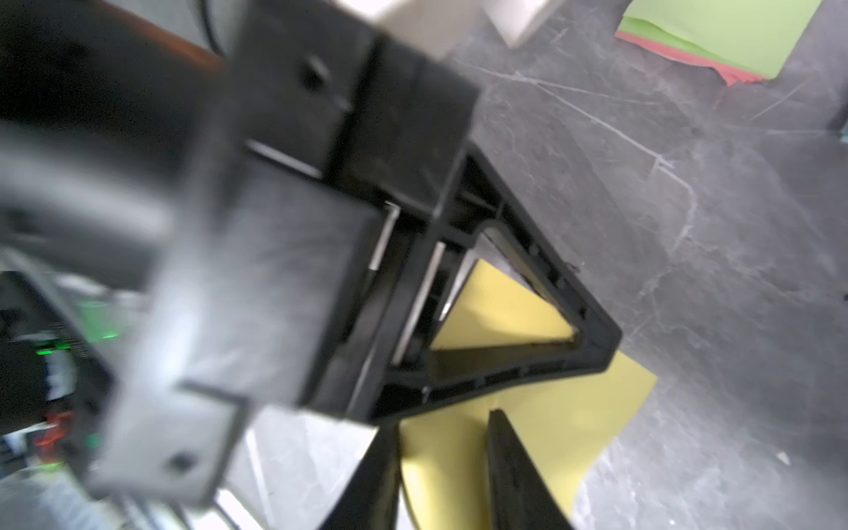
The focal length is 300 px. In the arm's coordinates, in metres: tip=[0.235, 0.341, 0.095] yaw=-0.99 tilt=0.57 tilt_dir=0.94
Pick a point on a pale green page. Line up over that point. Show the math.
Pale green page: pixel (746, 34)
Going straight down, the gripper lands at: (470, 359)
Gap right in the image ≈ 0.135 m
Gap up in the image ≈ 0.157 m
Image right, in the arm's axes = (cos(yaw), sin(yaw)) = (cos(-0.99), sin(-0.99)) = (0.549, -0.836)
Image up, in the arm's axes = (-sin(yaw), cos(yaw)) = (0.836, 0.549)
Move = gap right · image right + gap up · image up = 0.135 · (0.549, -0.836) + 0.157 · (0.836, 0.549) = (0.205, -0.027) m
Goal = tip + move = (0.235, 0.341) + (0.205, -0.027) = (0.440, 0.314) m
Length of the move = √(0.205² + (-0.027)²) = 0.207 m
Lined up already (within 0.02 m)? 0.207 ≥ 0.02, so no
